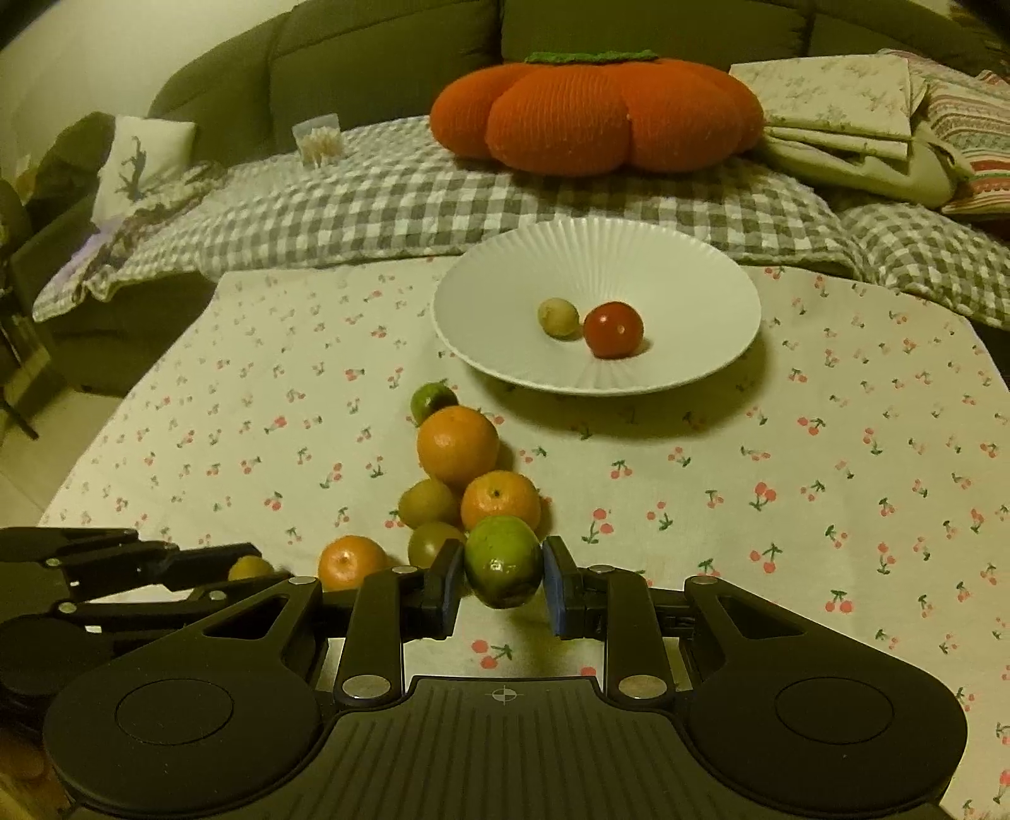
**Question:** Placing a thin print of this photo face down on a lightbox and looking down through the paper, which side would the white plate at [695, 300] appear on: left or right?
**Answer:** left

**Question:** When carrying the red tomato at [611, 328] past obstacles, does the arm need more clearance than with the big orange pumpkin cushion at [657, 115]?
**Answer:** no

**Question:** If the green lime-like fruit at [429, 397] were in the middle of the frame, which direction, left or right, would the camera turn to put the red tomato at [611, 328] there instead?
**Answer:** right

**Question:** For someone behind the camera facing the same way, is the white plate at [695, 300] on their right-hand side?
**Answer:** yes

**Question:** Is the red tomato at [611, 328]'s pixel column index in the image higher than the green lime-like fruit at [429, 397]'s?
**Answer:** yes

